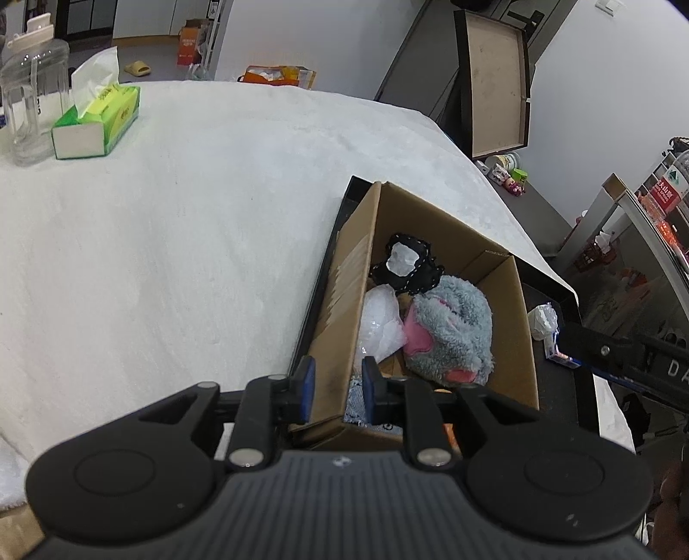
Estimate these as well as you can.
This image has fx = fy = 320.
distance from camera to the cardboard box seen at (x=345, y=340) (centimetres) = 16.3
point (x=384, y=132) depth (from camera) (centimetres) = 58.3
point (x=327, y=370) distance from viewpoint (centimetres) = 16.8
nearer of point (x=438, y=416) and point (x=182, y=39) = point (x=438, y=416)
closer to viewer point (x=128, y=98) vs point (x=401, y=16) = point (x=128, y=98)
